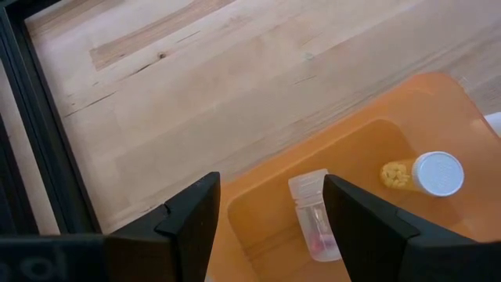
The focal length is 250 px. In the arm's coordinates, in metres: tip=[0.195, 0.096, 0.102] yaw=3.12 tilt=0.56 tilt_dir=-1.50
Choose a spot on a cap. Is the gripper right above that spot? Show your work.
Cap: at (437, 168)
Where the gripper would land: (272, 192)
Offset right in the image ≈ 0.097 m
Offset up in the image ≈ 0.012 m
Image right, in the arm's axes = (cos(yaw), sin(yaw)) = (cos(3.12), sin(3.12)) = (-1.000, 0.022)
Image up, in the arm's axes = (-sin(yaw), cos(yaw)) = (-0.022, -1.000)
Move = offset right × image right + offset up × image up = 0.097 × (-1.000, 0.022) + 0.012 × (-0.022, -1.000) = (-0.097, -0.010) m
Target = tip + move = (0.195, 0.096) + (-0.097, -0.010) = (0.098, 0.086) m
Length of the move = √((-0.097)² + (-0.010)²) = 0.098 m
Lined up (within 0.02 m)? 0.098 ≥ 0.02, so no
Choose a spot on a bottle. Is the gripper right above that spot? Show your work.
Bottle: at (307, 183)
Where the gripper would land: (272, 192)
Offset right in the image ≈ 0.026 m
Offset up in the image ≈ 0.007 m
Image right, in the arm's axes = (cos(yaw), sin(yaw)) = (cos(3.12), sin(3.12)) = (-1.000, 0.022)
Image up, in the arm's axes = (-sin(yaw), cos(yaw)) = (-0.022, -1.000)
Move = offset right × image right + offset up × image up = 0.026 × (-1.000, 0.022) + 0.007 × (-0.022, -1.000) = (-0.026, -0.006) m
Target = tip + move = (0.195, 0.096) + (-0.026, -0.006) = (0.169, 0.090) m
Length of the move = √((-0.026)² + (-0.006)²) = 0.027 m
Lined up (within 0.02 m)? 0.027 ≥ 0.02, so no
